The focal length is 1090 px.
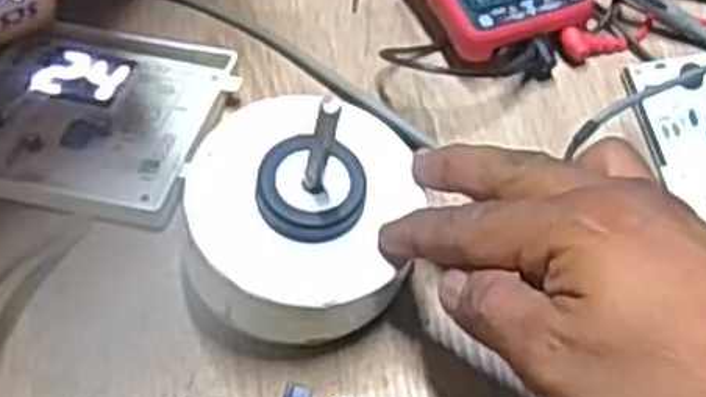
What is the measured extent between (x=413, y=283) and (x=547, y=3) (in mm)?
155

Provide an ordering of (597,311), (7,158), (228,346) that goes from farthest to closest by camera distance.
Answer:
1. (7,158)
2. (228,346)
3. (597,311)

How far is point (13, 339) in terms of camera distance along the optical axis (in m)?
0.455

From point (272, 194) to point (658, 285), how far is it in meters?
0.152

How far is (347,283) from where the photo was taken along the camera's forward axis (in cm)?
40.7

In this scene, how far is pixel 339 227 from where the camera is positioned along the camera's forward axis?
1.341 ft

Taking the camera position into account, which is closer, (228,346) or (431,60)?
(228,346)

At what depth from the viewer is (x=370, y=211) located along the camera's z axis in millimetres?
422

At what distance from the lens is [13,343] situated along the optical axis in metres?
0.454

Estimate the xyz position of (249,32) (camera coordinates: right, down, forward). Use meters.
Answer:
(-0.050, -0.082, 0.544)

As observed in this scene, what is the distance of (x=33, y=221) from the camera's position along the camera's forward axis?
0.482 m

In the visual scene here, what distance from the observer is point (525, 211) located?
357 mm

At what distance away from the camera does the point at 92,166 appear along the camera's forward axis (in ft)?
1.607

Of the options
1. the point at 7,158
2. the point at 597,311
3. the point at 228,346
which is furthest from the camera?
the point at 7,158

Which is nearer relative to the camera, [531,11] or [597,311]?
[597,311]

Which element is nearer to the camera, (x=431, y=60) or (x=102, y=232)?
(x=102, y=232)

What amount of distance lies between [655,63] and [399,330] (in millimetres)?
186

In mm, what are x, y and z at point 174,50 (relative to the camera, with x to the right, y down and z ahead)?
(-82, -69, 519)

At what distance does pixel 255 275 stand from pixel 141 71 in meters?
0.149

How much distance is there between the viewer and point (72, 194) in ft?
1.583

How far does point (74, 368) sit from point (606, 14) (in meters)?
0.288

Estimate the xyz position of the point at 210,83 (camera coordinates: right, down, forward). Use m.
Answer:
(-0.064, -0.053, 0.513)

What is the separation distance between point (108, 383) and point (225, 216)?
8.1 centimetres
